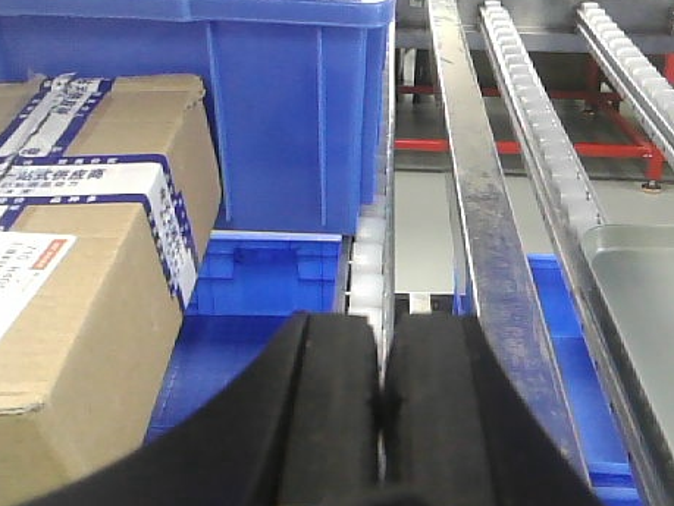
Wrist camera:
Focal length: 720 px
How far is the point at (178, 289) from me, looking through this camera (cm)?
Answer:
41.6
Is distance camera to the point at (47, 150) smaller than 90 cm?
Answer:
Yes.
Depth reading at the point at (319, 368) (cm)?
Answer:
10.3
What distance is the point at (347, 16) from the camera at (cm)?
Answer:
38.0
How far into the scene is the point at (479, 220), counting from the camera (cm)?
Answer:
48.4
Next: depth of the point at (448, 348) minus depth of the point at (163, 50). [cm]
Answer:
-31.7
